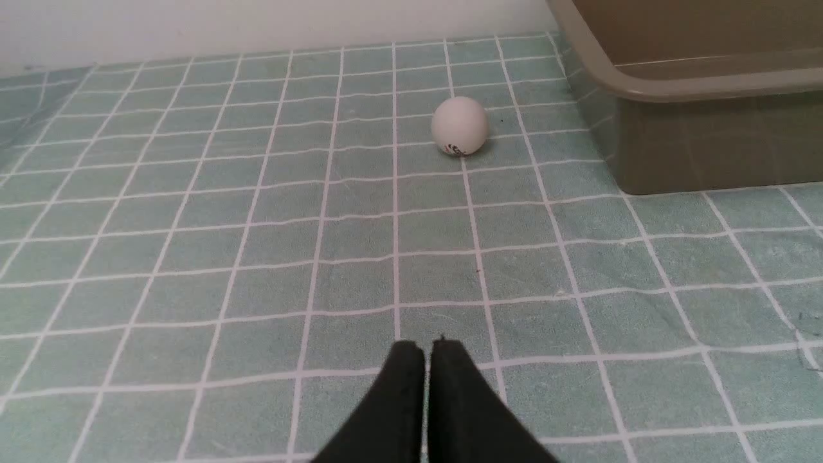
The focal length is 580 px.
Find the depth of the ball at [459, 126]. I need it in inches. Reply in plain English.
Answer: The camera sees the ball at [459, 126] at a depth of 15.1 inches.
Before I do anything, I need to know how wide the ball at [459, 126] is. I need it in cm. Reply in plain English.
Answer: A gripper closing on the ball at [459, 126] needs an opening of about 3.9 centimeters.
